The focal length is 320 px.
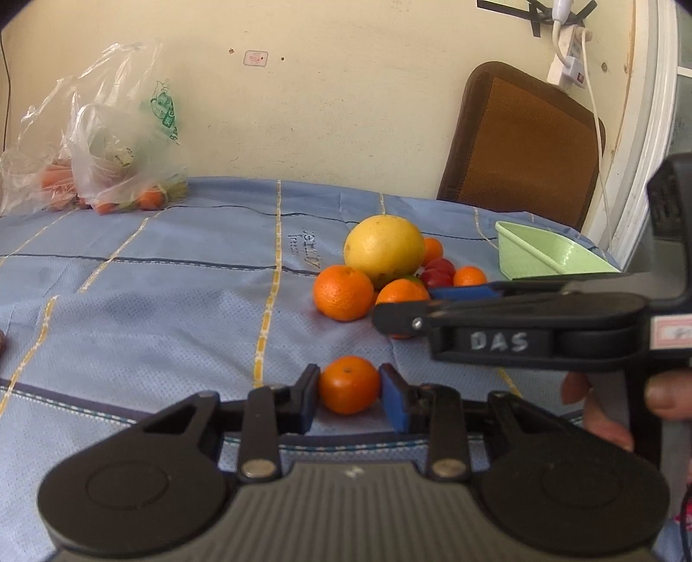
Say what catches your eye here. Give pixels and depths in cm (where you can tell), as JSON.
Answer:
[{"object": "large yellow grapefruit", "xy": [384, 249], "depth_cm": 23.5}, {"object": "small orange", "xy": [349, 385], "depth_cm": 13.6}, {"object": "clear plastic bag", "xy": [108, 143]}, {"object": "light green bin", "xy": [545, 255]}]

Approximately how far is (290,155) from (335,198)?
9.9 centimetres

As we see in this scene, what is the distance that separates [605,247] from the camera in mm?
589

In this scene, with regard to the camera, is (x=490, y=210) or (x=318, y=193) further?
(x=490, y=210)

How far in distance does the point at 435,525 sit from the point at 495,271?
0.359 metres

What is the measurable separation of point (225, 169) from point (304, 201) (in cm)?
14.0

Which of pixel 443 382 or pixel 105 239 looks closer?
pixel 443 382

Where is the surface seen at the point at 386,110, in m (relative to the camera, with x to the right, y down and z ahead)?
(0.051, -0.288, 0.435)

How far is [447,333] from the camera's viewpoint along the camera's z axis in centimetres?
12.3

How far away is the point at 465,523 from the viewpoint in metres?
0.043

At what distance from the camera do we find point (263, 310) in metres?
0.212

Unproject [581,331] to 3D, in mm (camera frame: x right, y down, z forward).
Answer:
(72, 11, 83)

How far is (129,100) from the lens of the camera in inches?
11.58

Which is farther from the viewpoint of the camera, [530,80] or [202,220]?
[530,80]

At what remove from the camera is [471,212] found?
1.626ft

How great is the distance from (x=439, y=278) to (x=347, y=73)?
35.2cm

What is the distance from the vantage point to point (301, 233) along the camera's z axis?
339 millimetres

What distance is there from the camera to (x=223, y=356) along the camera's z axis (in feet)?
0.561
